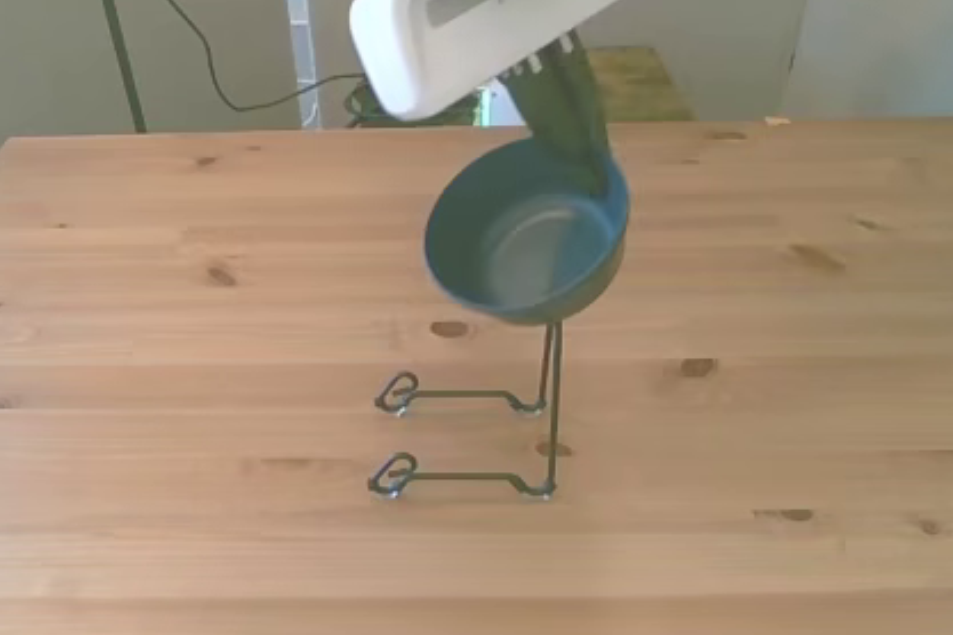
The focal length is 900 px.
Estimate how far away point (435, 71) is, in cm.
47.6
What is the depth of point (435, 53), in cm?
47.6
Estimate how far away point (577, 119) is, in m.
0.536
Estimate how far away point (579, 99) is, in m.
0.533
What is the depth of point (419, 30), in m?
0.472
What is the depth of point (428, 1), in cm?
47.9
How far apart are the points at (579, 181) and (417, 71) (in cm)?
13.8
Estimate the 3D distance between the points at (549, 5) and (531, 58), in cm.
3.2
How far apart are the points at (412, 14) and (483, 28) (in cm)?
4.5
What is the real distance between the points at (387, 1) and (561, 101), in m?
0.129
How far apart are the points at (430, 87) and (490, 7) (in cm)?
6.1
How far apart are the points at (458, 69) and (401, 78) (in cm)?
3.5
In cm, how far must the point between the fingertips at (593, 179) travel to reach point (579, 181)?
1.0
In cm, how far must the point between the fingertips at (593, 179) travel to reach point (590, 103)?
4.7
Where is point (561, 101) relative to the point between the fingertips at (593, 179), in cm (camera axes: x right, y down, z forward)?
-2.4, -4.5, -2.4
